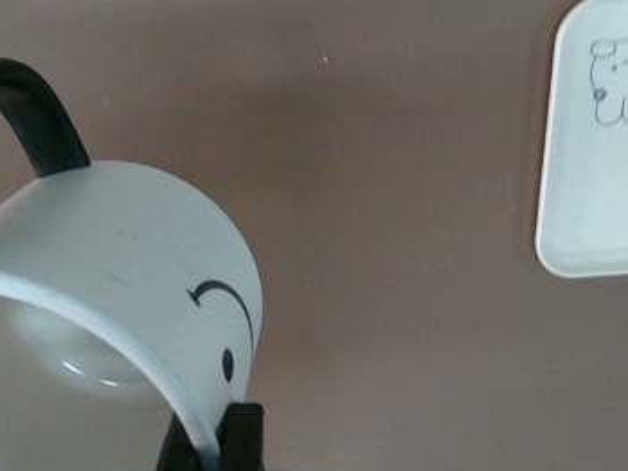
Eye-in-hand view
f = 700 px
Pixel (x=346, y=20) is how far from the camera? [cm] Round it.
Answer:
I'd say 46 centimeters.
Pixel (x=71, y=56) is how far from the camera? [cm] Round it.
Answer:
I'd say 45 centimeters.
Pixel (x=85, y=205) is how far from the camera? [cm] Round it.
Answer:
I'd say 15 centimeters.
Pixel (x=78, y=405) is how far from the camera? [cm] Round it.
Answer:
I'd say 21 centimeters.
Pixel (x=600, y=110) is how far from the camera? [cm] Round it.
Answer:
I'd say 51 centimeters.
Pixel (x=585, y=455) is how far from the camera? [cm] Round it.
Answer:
I'd say 67 centimeters.
